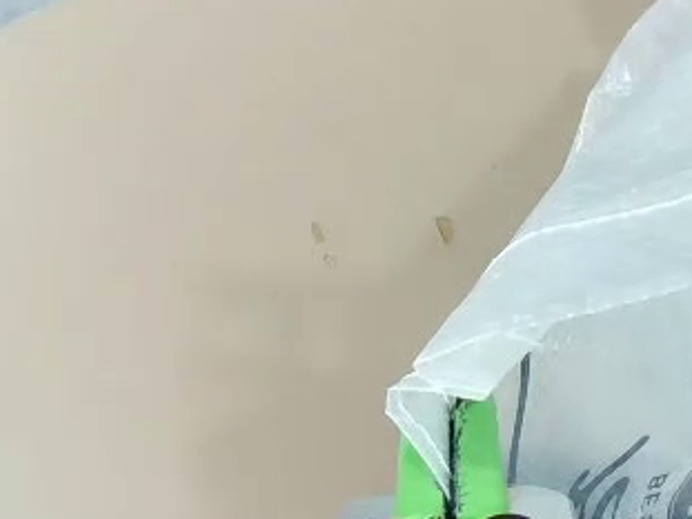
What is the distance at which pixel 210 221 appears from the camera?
38.5cm

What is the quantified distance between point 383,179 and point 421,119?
33mm

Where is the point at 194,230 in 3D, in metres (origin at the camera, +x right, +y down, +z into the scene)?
(-0.074, -0.014, 0.386)

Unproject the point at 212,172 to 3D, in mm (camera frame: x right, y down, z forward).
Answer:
(-66, -42, 387)

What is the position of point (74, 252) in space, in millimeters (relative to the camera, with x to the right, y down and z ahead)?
(-139, -3, 396)

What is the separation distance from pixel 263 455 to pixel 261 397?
1.07 inches

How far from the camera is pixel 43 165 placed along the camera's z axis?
0.404 meters

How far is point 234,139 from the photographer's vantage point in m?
0.386

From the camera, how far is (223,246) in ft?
1.255

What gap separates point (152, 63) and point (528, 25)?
18.9 cm

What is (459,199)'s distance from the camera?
0.364 m

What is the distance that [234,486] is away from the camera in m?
0.371

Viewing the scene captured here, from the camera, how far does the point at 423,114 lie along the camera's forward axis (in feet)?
1.216

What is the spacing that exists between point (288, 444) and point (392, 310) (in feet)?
0.260

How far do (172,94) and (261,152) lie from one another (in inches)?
2.27

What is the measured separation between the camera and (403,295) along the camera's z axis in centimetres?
36.4

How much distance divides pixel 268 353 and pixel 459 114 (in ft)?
0.467

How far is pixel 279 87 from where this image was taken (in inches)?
15.14
